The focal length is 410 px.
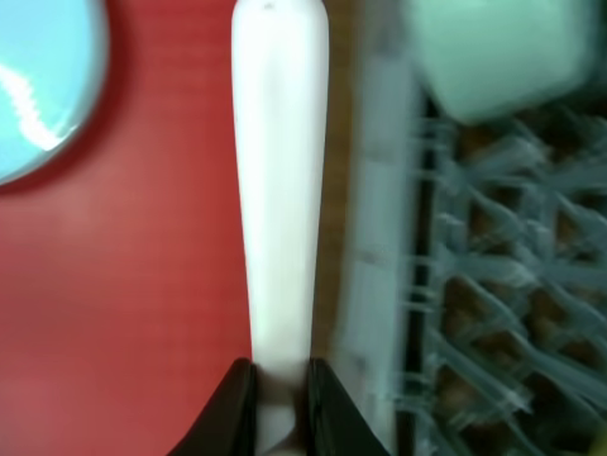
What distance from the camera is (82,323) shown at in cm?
26.8

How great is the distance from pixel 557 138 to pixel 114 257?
29.1 cm

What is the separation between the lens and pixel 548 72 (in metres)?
0.17

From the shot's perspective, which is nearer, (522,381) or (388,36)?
(388,36)

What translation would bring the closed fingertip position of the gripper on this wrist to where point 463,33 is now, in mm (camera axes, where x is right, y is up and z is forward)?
(68, 110, 67)

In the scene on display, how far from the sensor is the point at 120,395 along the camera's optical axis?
0.878 ft

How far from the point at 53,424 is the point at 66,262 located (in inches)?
4.33

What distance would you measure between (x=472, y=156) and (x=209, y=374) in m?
0.22

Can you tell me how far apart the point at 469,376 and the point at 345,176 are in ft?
0.48

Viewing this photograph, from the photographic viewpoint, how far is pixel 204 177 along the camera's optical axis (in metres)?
0.27

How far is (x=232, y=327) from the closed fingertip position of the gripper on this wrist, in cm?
18.1

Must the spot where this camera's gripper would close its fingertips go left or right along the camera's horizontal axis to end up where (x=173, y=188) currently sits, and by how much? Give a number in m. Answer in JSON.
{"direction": "left", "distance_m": 0.081}

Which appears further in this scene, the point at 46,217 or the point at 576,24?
the point at 46,217

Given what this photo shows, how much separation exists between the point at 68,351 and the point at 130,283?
6.3cm

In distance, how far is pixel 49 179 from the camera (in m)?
0.27

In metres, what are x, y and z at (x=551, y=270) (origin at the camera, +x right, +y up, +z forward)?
(0.151, -0.026, 0.258)

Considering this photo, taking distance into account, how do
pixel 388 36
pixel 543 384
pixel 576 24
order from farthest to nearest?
pixel 543 384, pixel 388 36, pixel 576 24

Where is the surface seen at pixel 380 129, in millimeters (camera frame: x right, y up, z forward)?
(38, 49, 208)

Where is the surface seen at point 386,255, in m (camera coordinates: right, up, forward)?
(0.040, -0.013, 0.200)

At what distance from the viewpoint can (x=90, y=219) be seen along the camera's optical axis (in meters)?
0.27

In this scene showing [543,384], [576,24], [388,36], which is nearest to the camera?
[576,24]

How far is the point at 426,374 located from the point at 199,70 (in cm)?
24.4

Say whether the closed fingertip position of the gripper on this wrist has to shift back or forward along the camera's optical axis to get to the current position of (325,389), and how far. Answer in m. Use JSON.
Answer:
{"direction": "back", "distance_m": 0.019}

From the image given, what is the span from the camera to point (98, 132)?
0.27 meters

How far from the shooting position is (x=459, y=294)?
0.26 meters

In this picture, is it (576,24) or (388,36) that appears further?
(388,36)

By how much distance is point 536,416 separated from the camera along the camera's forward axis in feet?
0.84
